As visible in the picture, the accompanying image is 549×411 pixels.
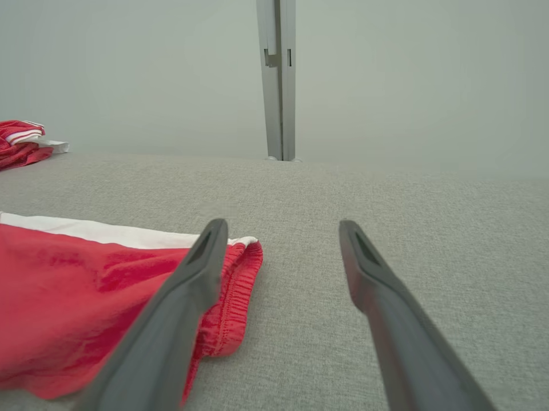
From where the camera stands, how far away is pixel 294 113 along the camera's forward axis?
0.69 meters

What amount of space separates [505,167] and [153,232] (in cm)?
77.4

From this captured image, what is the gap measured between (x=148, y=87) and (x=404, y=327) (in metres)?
0.82

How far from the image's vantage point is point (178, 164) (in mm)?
456

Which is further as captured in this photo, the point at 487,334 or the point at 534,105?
the point at 534,105

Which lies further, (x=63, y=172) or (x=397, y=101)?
(x=397, y=101)

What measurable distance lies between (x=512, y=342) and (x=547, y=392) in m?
0.03

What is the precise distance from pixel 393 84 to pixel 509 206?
39.3cm

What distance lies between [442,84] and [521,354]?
1.892ft

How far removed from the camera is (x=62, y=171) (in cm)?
45.2

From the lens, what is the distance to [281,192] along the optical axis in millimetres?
357

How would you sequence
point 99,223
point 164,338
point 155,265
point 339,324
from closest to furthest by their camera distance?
point 164,338 < point 339,324 < point 155,265 < point 99,223

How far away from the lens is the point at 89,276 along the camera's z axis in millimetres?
241

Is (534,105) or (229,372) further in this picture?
(534,105)

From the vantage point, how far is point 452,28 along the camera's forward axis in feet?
1.76

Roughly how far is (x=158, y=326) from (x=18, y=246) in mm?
314

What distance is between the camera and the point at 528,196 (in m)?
0.34

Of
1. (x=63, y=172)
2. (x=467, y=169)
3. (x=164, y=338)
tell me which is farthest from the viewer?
(x=467, y=169)

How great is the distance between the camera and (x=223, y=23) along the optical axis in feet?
2.02

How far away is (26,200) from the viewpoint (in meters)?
0.38

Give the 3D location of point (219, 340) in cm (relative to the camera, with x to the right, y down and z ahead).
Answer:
(-3.5, 8.6, 17.8)

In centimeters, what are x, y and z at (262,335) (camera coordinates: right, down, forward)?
(-0.9, 9.4, 20.2)

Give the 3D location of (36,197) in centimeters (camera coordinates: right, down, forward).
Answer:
(-32.8, -1.1, 37.9)
